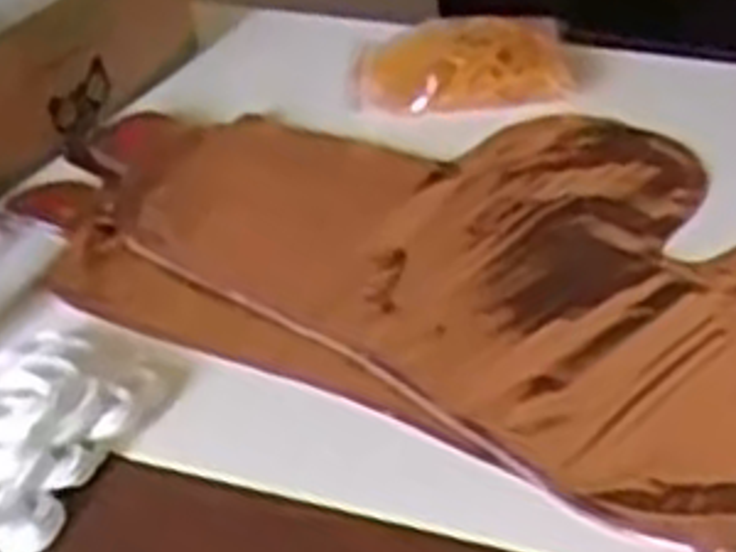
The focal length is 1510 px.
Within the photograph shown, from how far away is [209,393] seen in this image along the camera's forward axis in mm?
580

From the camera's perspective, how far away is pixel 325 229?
683mm

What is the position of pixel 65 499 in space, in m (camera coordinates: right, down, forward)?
(-0.103, 0.077, 0.542)

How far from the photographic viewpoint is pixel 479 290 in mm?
654

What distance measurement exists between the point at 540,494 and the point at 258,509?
9.7 centimetres

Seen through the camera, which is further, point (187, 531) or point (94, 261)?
point (94, 261)

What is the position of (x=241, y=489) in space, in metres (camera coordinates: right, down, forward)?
(-0.043, 0.074, 0.540)

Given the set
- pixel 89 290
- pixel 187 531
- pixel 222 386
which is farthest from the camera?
pixel 89 290

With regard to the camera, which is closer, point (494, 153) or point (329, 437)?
point (329, 437)

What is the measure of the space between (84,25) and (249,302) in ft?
0.607

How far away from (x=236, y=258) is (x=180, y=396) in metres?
0.095

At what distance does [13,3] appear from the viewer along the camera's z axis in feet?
2.475

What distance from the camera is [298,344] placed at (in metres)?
0.598

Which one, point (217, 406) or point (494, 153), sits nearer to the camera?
point (217, 406)

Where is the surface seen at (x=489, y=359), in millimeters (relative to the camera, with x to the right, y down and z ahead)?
(53, 36, 650)

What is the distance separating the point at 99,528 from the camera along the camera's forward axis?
531mm

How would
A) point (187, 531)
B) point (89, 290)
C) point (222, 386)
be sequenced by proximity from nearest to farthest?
point (187, 531) < point (222, 386) < point (89, 290)

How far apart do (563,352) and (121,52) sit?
0.907 ft

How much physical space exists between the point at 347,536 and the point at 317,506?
0.75 inches

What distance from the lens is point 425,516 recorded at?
0.514 m

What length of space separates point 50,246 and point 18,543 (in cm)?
15.5

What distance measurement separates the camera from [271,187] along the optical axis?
696mm

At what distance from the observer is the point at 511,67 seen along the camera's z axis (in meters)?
0.723
